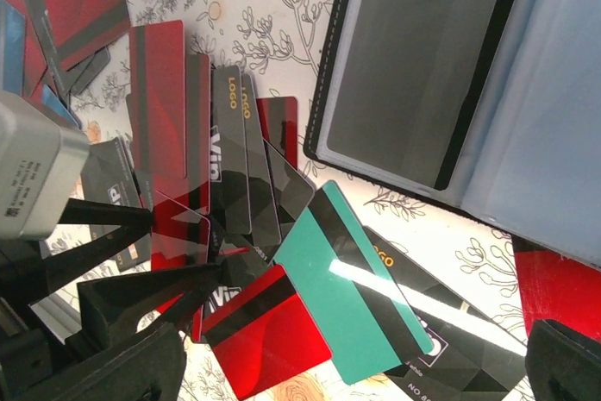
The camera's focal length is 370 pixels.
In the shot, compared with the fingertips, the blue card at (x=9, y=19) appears higher.
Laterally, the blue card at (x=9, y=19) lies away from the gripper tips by 28.6 cm left.
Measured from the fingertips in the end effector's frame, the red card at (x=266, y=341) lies 5.0 cm left, 8.0 cm down and 7.9 cm forward.
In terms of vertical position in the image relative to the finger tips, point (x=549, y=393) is further down.
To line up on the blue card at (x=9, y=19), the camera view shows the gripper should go up.
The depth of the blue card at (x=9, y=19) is 29.9 cm.
